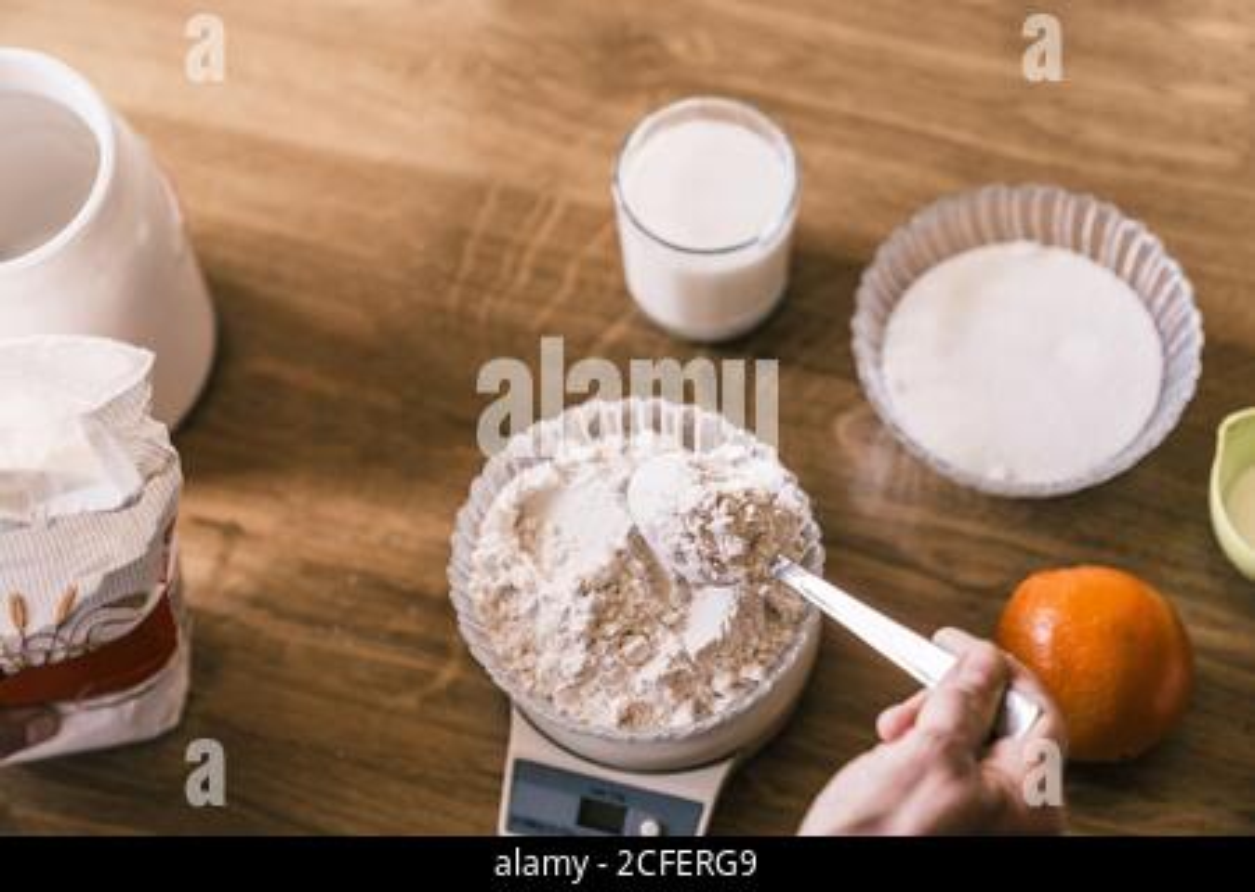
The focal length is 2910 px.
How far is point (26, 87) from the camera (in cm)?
111.7
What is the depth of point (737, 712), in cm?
108.8
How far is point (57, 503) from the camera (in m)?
1.031
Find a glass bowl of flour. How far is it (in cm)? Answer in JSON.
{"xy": [626, 597], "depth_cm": 108.5}
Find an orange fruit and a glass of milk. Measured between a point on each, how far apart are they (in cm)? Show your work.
Orange fruit: at (1103, 656), depth ≈ 110.1 cm
Glass of milk: at (706, 216), depth ≈ 118.4 cm
Difference in the image plane ≈ 22.8 cm
Depth difference = 118.4 − 110.1 = 8.3 cm
Total distance = √(difference in the image plane² + depth difference²) = √(22.8² + 8.3²) = 24.3 cm
